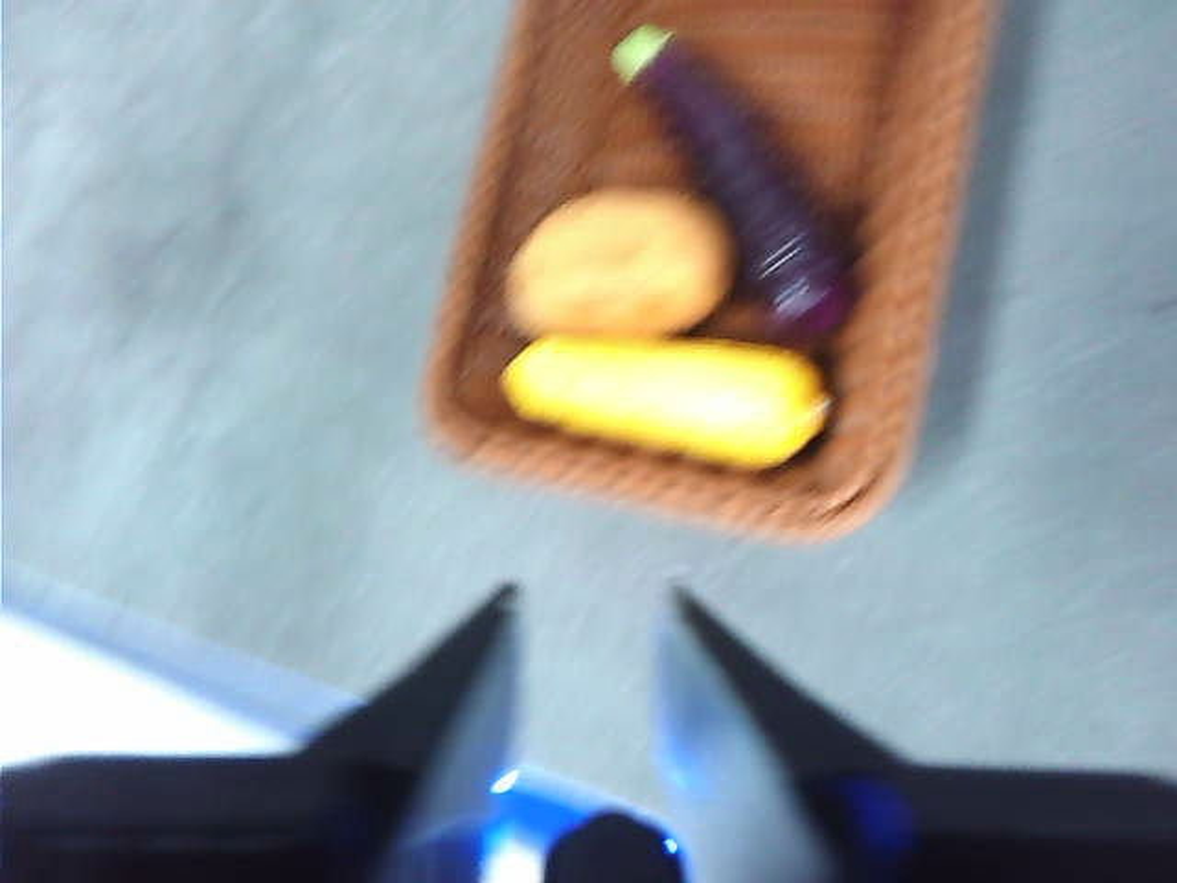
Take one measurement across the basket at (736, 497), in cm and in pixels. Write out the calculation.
Physical size ≈ 19.5 cm
Opposite edges: (471, 188), (944, 282)
Size in the image = √((944 - 471)² + (282 - 188)²) = 482 px
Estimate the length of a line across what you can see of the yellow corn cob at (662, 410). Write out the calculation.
Physical size ≈ 4.6 cm
Opposite edges: (657, 451), (672, 340)
Size in the image = √((672 - 657)² + (451 - 340)²) = 112 px
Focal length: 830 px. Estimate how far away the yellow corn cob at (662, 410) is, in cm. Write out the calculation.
Depth = focal length × physical size / size in the image = 830 × 4.6 / 112 = 34.1 cm
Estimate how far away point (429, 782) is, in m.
0.075
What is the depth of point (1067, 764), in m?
0.302
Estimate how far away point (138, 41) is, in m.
0.550
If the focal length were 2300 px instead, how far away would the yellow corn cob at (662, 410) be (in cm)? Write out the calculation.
Depth = focal length × physical size / size in the image = 2300 × 4.6 / 112 = 94.5 cm
